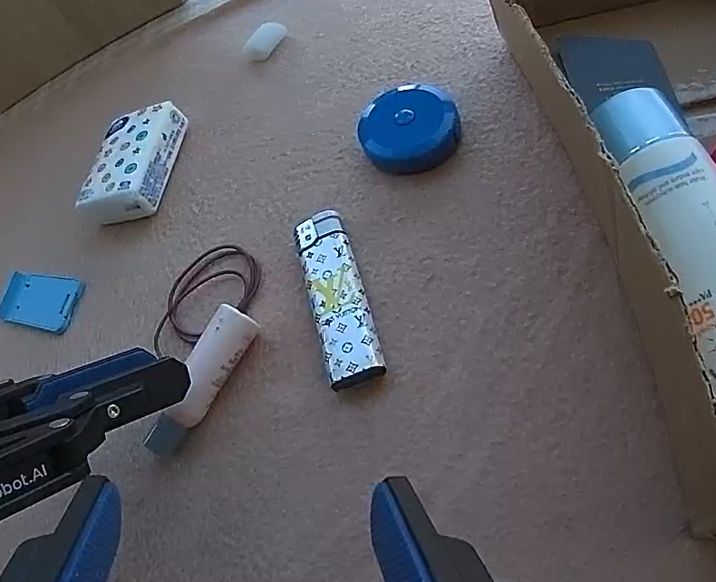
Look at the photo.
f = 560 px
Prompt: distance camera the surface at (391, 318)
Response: Approximately 22.7 cm

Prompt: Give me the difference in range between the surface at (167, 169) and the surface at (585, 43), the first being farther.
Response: Approximately 7.9 cm

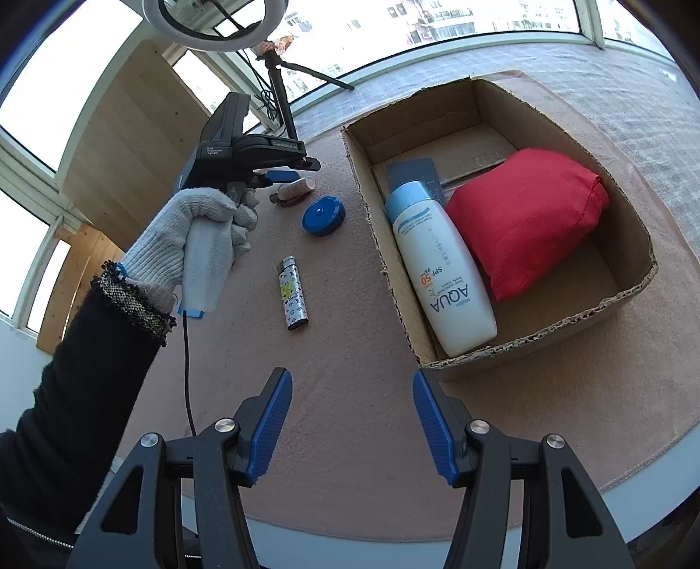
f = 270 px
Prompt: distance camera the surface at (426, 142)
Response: Approximately 26.1 cm

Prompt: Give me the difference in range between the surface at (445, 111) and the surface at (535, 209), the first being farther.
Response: Approximately 10.4 cm

